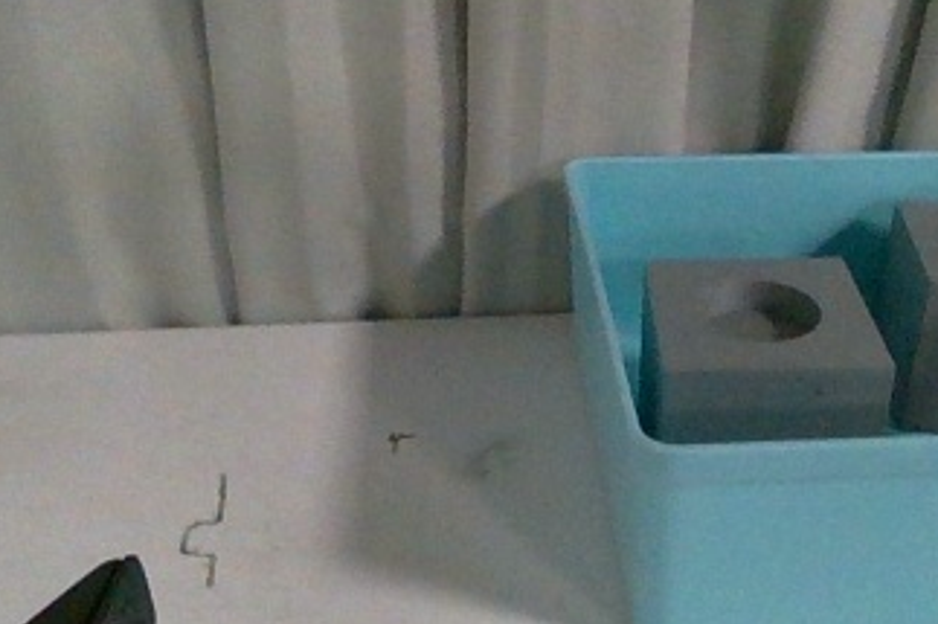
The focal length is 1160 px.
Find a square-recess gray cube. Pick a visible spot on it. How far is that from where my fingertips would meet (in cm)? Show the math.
Where the fingertips would meet: pixel (594, 571), depth ≈ 10.2 cm
Square-recess gray cube: pixel (762, 352), depth ≈ 44.9 cm
Forward = object depth - fingertip depth = 44.9 - 10.2 = 34.7 cm
Right of the fingertips ≈ 9.5 cm
Down from the fingertips ≈ -1.2 cm
Total distance = √(forward² + right² + down²) = √(34.7² + 9.5² + (-1.2)²) = 36.0 cm
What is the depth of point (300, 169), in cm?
58.1
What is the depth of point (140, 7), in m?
0.533
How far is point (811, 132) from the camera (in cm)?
59.4
